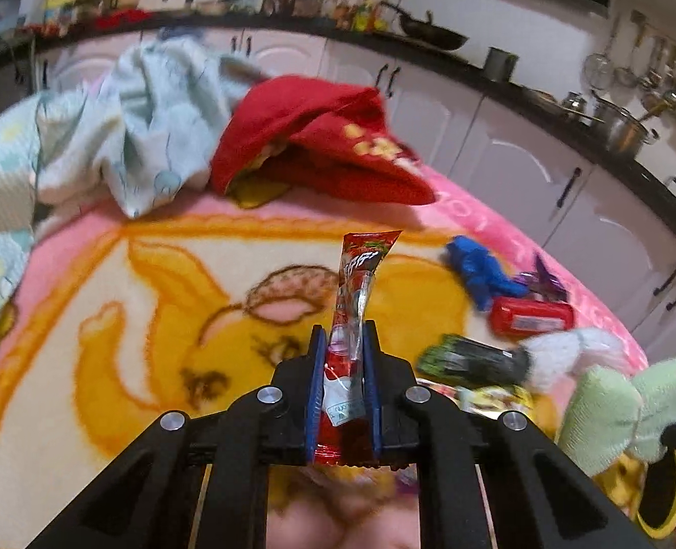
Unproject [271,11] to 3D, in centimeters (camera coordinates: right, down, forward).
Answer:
(-37.2, -144.2, 125.7)

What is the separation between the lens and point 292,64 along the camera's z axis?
115.8 cm

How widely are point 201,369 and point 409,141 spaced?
42.80 inches

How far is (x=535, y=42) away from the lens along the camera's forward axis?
885 millimetres

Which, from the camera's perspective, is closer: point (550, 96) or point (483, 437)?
point (483, 437)

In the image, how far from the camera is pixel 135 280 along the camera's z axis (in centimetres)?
19.7

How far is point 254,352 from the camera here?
0.187 m

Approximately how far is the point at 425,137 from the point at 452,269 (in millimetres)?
857

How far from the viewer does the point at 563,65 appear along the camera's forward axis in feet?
2.755

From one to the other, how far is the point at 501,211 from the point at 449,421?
947 mm

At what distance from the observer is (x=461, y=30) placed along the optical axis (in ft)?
3.706

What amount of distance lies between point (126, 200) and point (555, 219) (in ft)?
3.091

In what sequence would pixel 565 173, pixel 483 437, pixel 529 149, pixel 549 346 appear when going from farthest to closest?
pixel 529 149, pixel 565 173, pixel 549 346, pixel 483 437

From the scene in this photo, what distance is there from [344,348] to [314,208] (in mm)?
229

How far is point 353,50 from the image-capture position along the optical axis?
3.533 feet

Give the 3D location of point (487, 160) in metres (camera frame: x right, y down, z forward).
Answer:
(0.457, -0.343, 0.838)

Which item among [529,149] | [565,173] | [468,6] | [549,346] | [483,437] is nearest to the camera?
[483,437]

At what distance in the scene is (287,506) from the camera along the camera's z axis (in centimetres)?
12.6

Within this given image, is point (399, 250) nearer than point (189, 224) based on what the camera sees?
No

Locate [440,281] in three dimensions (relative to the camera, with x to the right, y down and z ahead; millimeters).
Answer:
(95, 7, 280)

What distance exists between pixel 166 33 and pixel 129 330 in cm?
117.3

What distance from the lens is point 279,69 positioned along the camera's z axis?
3.763 feet

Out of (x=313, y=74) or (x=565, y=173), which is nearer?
(x=565, y=173)
